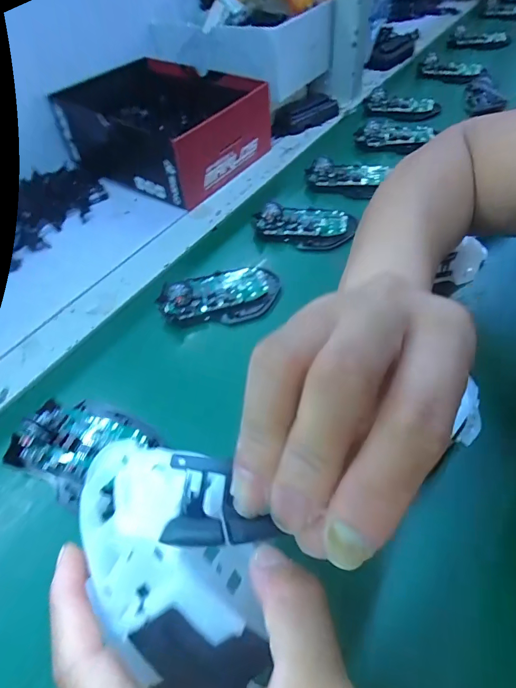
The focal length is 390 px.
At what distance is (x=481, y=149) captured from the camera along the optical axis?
27.2cm

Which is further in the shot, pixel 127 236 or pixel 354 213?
pixel 127 236

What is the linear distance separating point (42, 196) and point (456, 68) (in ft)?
2.314

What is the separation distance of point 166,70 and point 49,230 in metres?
0.327

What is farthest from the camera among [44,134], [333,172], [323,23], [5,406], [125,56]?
[44,134]

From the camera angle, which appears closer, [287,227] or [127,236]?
[287,227]

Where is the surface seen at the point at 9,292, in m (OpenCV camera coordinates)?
(-0.280, -0.058, 0.437)

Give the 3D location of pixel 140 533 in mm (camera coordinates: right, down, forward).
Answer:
(-41, 66, 136)

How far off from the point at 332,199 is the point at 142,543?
436mm

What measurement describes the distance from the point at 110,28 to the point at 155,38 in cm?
10.8

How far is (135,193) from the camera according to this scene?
0.532m

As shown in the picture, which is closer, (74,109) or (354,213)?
(354,213)

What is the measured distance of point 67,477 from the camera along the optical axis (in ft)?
0.918

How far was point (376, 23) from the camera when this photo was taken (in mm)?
693

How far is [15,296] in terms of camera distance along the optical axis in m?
0.427

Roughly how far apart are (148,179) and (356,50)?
410 mm

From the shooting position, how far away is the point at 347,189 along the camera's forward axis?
1.568 feet

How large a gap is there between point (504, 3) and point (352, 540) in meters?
1.198

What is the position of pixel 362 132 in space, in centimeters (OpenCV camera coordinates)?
(14.8, -30.1, 55.1)

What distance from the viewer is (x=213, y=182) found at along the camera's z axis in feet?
1.670

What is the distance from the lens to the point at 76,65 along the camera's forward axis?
2.514 feet

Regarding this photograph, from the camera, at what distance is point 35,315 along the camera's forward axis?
1.327ft

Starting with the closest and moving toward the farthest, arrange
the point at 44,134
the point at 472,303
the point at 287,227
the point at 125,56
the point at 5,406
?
the point at 5,406 < the point at 472,303 < the point at 287,227 < the point at 125,56 < the point at 44,134
